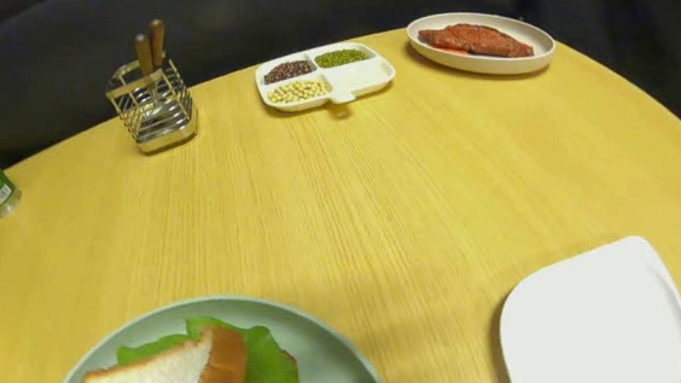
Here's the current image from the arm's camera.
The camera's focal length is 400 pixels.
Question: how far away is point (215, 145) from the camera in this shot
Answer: 408mm

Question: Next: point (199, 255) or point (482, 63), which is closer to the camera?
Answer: Point (199, 255)

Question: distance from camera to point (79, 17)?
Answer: 452mm

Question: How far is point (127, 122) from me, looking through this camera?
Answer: 399mm

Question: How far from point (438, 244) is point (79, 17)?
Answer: 592mm

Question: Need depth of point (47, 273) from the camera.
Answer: 283mm

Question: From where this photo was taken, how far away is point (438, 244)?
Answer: 264mm

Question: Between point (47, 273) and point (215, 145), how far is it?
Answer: 232mm

